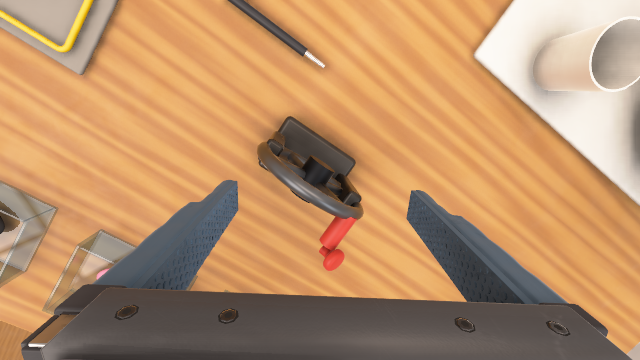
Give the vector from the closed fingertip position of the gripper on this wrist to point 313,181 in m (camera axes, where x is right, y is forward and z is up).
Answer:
(-0.009, 0.036, 0.014)

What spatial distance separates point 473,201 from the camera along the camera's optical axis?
37.5 cm

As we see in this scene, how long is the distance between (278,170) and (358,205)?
8.8cm

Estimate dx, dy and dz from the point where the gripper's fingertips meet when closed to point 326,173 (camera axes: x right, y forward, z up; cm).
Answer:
(0.3, 3.7, 2.1)

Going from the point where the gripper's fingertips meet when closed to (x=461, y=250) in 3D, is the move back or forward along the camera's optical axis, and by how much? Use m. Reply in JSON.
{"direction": "back", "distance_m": 0.073}

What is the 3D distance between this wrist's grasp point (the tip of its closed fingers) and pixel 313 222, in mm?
160

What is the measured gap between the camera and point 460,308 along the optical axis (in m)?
0.074

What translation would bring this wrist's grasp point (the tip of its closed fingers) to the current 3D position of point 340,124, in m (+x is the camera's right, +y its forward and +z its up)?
(0.022, 0.123, 0.082)

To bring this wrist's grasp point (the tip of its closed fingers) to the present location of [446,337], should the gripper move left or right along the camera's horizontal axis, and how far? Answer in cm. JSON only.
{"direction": "right", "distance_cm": 2.7}

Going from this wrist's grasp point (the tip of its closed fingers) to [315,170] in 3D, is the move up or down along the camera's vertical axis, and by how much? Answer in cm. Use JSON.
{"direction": "up", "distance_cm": 2.4}

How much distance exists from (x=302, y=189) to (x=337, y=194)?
0.280 ft

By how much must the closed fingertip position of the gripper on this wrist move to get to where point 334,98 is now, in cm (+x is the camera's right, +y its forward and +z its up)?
(1.4, 11.5, 11.1)

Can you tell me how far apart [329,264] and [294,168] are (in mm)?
84

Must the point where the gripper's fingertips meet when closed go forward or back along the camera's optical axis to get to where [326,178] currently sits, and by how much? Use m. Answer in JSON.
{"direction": "forward", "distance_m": 0.040}

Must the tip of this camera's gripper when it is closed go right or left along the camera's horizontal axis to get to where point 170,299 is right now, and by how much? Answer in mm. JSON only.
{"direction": "left", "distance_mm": 42}

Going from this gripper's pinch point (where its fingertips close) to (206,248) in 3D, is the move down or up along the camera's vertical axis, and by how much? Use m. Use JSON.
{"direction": "down", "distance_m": 0.021}

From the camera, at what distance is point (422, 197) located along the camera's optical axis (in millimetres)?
191

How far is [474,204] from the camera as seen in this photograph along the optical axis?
37.7 centimetres

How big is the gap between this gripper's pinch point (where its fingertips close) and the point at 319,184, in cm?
3.7

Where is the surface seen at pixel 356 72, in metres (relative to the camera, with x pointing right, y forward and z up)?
(0.042, 0.317, 0.124)
